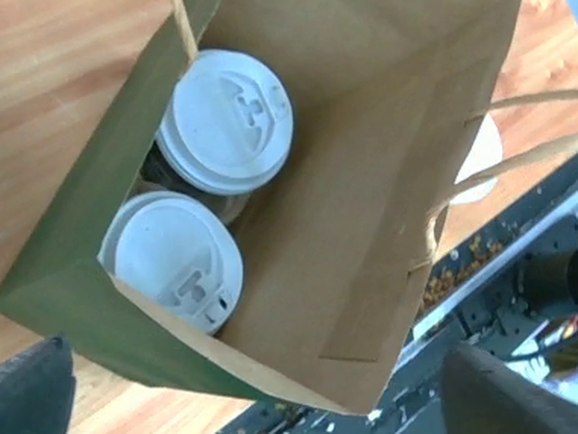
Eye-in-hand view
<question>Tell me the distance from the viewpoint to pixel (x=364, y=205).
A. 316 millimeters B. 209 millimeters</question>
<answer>A. 316 millimeters</answer>
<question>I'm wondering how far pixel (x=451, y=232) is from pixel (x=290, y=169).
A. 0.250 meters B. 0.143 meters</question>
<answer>A. 0.250 meters</answer>
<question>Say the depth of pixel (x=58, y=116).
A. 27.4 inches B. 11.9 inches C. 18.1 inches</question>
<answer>C. 18.1 inches</answer>
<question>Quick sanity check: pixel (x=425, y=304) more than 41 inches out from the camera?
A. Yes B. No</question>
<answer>B. No</answer>
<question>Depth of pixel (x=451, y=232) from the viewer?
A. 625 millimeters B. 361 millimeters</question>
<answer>A. 625 millimeters</answer>
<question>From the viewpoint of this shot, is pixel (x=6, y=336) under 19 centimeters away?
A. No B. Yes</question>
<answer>A. No</answer>
